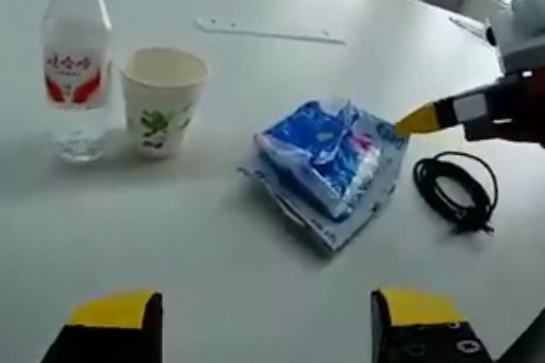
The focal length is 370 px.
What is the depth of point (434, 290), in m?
0.28
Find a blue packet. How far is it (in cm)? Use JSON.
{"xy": [332, 157], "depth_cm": 33.6}
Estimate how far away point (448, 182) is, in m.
0.41
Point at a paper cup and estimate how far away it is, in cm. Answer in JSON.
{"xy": [161, 126], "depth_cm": 29.2}
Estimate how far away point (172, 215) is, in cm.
27.2
